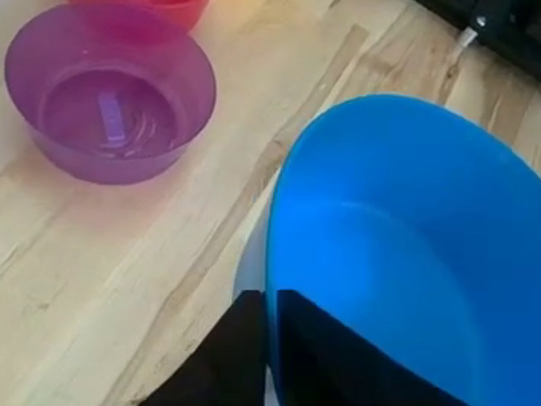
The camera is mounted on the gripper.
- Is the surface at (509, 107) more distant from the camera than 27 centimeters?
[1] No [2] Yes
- [2]
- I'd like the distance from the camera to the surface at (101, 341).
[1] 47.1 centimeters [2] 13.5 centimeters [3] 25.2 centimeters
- [3]
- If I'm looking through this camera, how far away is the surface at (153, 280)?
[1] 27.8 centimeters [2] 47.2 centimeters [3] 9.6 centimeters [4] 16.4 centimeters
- [1]
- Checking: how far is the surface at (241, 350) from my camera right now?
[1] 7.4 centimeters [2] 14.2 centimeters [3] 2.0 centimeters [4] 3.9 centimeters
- [1]
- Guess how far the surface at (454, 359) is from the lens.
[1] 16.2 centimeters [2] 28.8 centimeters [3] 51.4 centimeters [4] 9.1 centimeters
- [1]
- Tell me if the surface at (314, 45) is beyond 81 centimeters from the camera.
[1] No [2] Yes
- [1]
